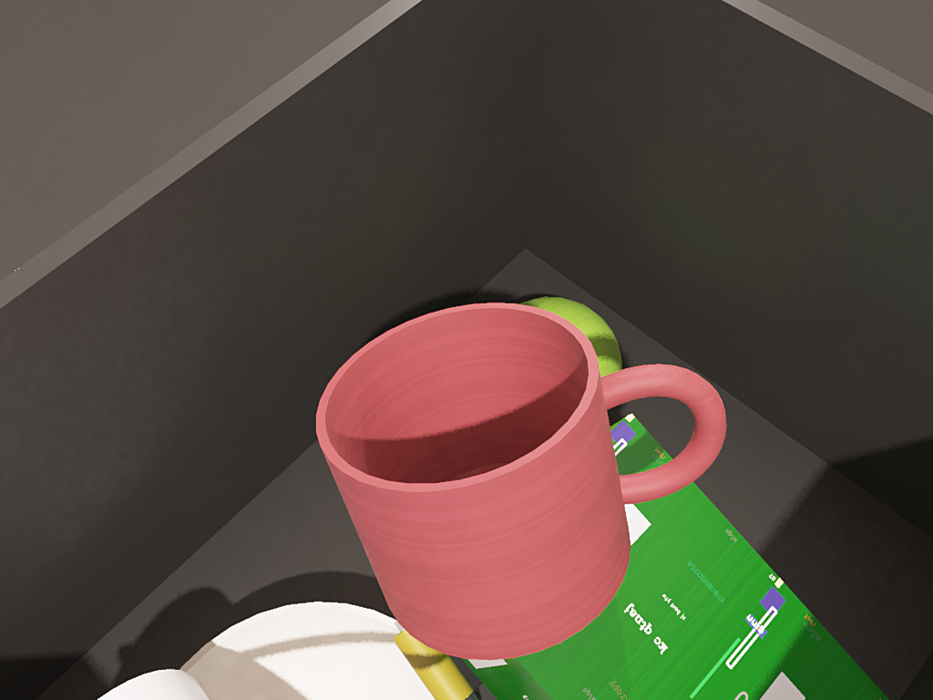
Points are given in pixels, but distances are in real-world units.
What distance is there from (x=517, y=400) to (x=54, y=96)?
435mm

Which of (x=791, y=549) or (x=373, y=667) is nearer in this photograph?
(x=373, y=667)

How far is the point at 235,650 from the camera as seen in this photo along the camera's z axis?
40.6 cm

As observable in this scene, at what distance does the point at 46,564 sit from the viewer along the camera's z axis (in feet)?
1.217

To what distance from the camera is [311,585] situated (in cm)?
45.4

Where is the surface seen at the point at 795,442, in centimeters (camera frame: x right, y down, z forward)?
(16.7, 4.7, 48.9)

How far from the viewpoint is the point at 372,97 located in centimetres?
35.2

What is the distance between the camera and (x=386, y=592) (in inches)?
12.35

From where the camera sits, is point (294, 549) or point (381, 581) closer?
point (381, 581)

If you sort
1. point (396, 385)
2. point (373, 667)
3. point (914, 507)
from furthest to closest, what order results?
1. point (914, 507)
2. point (373, 667)
3. point (396, 385)

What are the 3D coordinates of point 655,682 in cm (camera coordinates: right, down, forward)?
(6.8, 11.9, 34.3)

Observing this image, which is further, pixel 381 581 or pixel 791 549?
pixel 791 549

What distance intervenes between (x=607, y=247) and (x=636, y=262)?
0.018m

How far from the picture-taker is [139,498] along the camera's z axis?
394mm

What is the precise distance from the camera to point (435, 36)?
0.359m

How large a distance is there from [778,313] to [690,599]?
0.143 meters

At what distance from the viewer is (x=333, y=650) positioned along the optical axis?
1.375ft

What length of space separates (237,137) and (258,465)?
19.6 cm

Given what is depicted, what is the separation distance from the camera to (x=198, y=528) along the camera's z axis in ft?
1.476

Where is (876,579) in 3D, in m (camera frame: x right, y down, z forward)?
(0.193, 0.108, 0.453)

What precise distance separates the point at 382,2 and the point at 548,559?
493mm

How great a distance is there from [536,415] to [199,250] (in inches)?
5.18

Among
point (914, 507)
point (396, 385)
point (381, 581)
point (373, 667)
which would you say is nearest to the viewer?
point (381, 581)
